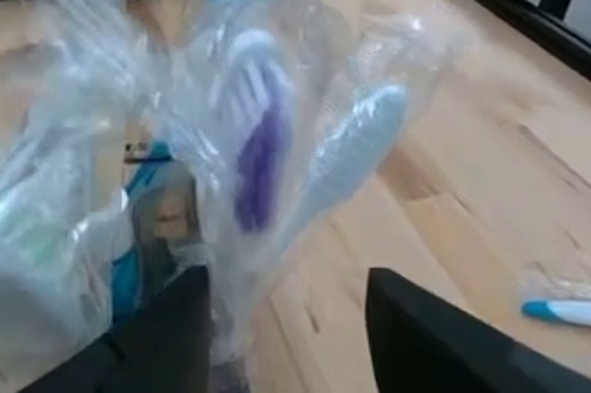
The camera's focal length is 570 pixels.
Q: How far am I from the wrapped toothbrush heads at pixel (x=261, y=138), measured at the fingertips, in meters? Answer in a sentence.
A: From the end effector fingertips to the wrapped toothbrush heads at pixel (x=261, y=138) it is 0.029 meters.
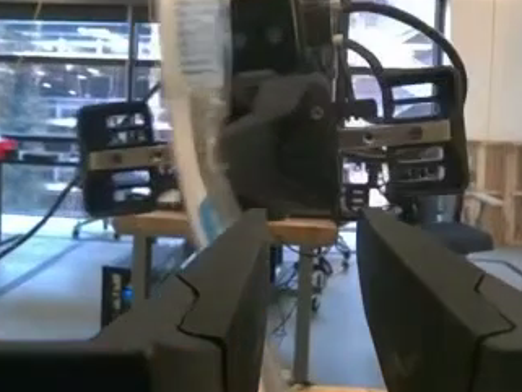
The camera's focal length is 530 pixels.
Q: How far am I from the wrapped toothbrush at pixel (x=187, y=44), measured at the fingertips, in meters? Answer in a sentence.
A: From the end effector fingertips to the wrapped toothbrush at pixel (x=187, y=44) it is 0.066 meters.
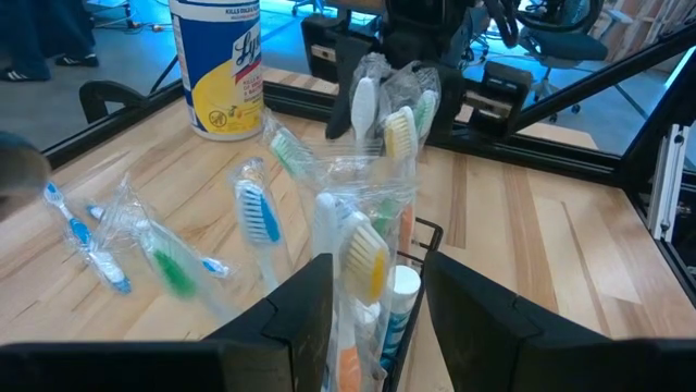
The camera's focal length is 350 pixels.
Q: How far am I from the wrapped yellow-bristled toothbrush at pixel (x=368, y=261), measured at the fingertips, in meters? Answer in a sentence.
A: From the end effector fingertips to the wrapped yellow-bristled toothbrush at pixel (x=368, y=261) it is 0.005 meters.
